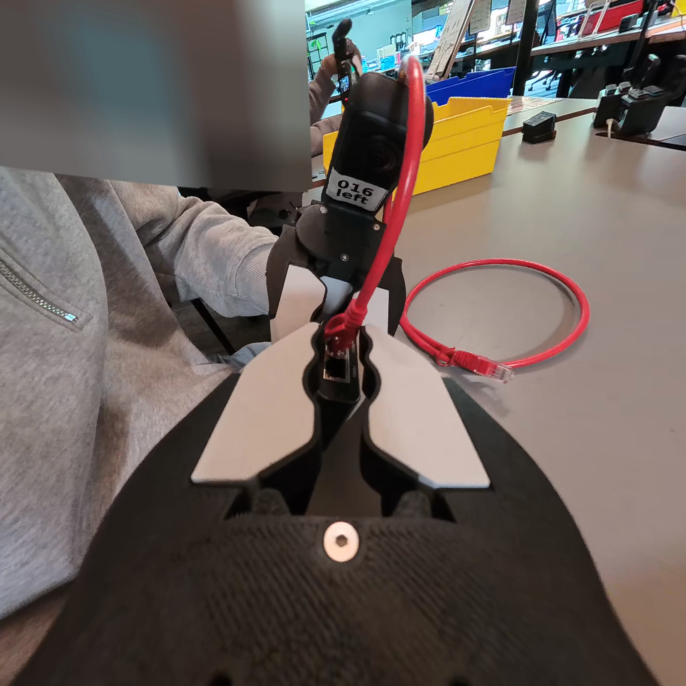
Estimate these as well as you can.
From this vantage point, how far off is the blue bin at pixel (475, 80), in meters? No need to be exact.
Roughly 0.69 meters.
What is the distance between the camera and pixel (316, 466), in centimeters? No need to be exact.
Close to 8 centimeters.
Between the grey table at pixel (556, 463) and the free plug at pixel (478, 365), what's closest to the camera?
The grey table is closer.
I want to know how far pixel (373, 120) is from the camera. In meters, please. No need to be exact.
Roughly 0.14 meters from the viewpoint.
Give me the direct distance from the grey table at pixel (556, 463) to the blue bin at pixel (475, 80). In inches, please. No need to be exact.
About 35 inches.
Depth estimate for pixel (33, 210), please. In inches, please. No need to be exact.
Estimated at 8 inches.
